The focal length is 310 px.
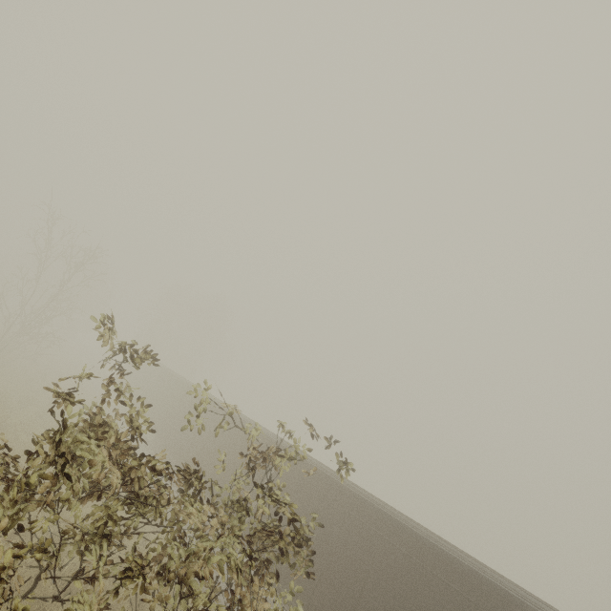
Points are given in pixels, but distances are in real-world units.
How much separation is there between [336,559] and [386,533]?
182cm

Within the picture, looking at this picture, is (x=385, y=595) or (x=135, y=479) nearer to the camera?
(x=135, y=479)

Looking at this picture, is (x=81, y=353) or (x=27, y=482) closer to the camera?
(x=27, y=482)

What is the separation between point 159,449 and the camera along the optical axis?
19.7 meters

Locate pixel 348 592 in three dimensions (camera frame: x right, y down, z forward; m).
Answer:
(1.24, 8.18, 8.71)

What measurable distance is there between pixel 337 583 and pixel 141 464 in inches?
348

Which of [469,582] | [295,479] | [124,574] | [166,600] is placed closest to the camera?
[124,574]

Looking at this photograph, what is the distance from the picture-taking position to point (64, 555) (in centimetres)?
822

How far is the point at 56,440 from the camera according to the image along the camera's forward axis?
2924 millimetres

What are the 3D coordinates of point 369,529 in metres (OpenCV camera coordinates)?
(1.99, 6.90, 9.42)

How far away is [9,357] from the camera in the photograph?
22.8 metres

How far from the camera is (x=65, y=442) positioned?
132 inches

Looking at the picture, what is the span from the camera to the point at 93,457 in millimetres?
2975

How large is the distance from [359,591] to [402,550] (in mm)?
1670

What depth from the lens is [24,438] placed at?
41.0 ft

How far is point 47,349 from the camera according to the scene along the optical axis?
1359 inches

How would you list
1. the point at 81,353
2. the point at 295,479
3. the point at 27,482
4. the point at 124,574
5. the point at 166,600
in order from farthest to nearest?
the point at 81,353
the point at 295,479
the point at 166,600
the point at 124,574
the point at 27,482

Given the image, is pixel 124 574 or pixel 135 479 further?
pixel 135 479

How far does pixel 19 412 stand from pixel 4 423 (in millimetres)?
1836
